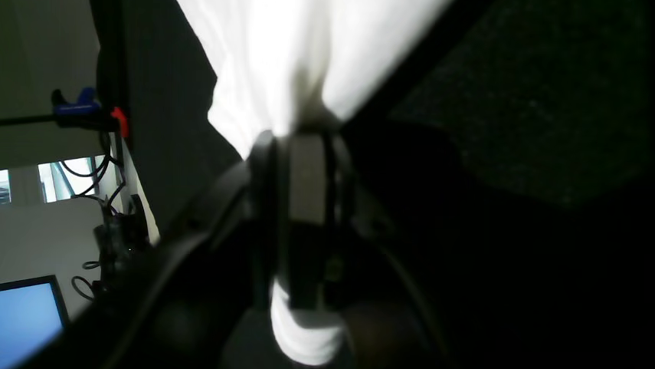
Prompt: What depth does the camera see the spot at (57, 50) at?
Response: It's roughly 59.0 centimetres from the lens.

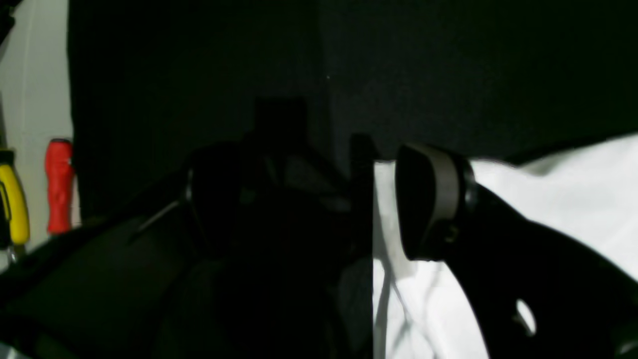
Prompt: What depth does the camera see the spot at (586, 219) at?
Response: It's roughly 14.9 centimetres from the lens.

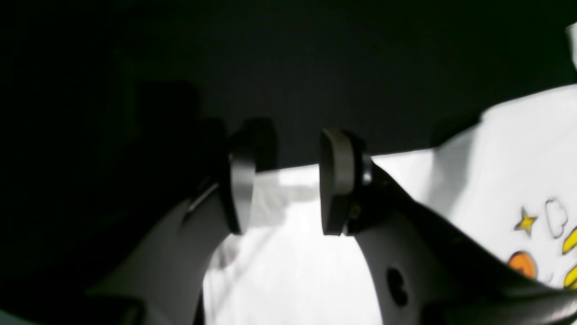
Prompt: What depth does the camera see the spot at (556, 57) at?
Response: It's roughly 22.2 centimetres from the lens.

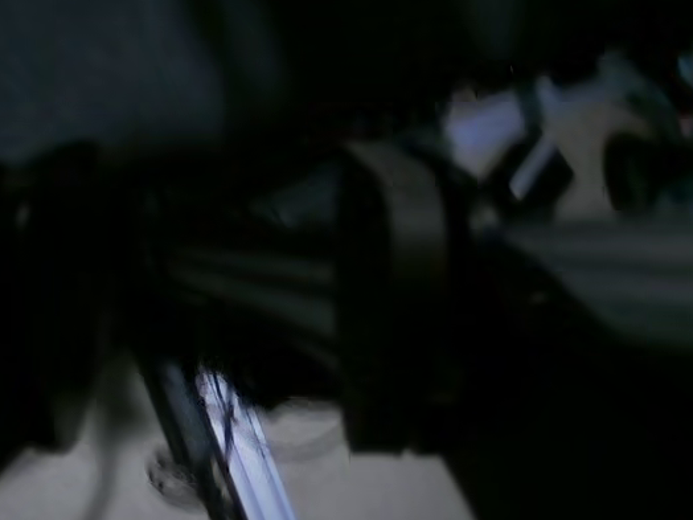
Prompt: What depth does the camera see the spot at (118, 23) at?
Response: It's roughly 18.3 centimetres from the lens.

